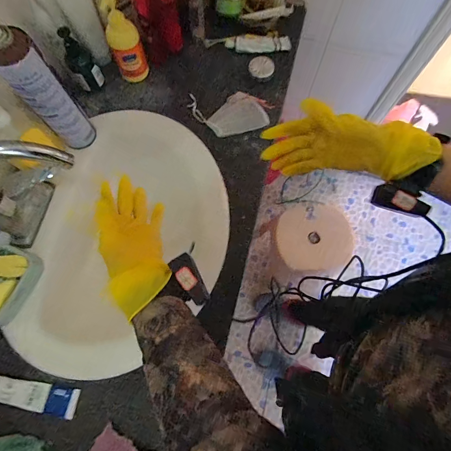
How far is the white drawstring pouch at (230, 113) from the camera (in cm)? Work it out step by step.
Edge pixels: (193, 116), (267, 112)
Physical size ~ 15.8 cm
Size in the image = sqrt((267 - 193)**2 + (116 - 112)**2) = 74 px
Focal length ~ 310 px
Depth = focal length * physical size / size in the image = 310 * 15.8 / 74 = 66.2 cm
